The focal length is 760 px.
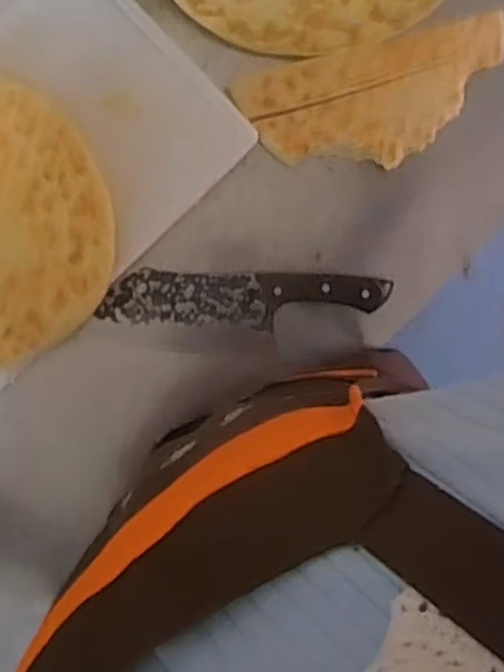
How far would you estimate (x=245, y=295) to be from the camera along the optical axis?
0.71 m

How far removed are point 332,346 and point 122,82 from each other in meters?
0.31

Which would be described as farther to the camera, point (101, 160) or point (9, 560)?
point (9, 560)

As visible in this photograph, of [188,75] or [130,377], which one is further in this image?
[130,377]

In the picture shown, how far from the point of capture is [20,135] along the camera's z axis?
2.122ft

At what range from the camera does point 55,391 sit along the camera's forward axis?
723 millimetres

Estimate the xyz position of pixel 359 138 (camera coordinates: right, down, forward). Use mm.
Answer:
(101, -186, 703)

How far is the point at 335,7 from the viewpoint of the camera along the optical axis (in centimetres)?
62.4

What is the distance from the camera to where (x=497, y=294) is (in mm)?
712

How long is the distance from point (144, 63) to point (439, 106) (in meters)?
0.28

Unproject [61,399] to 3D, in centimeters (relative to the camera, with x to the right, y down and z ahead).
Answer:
(-18.2, 6.0, 72.4)

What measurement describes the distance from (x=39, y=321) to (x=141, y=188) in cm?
14.8

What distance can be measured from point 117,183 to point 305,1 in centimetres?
22.4

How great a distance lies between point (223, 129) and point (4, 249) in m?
0.22

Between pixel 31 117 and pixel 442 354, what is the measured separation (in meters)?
0.44

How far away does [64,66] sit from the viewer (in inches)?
24.97

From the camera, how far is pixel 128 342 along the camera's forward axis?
0.72 m

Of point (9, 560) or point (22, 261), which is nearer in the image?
point (22, 261)

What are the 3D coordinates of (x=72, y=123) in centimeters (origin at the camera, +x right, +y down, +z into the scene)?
(-15.6, -18.4, 64.5)

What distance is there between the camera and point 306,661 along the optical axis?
0.868ft

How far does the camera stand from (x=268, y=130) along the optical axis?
0.69m
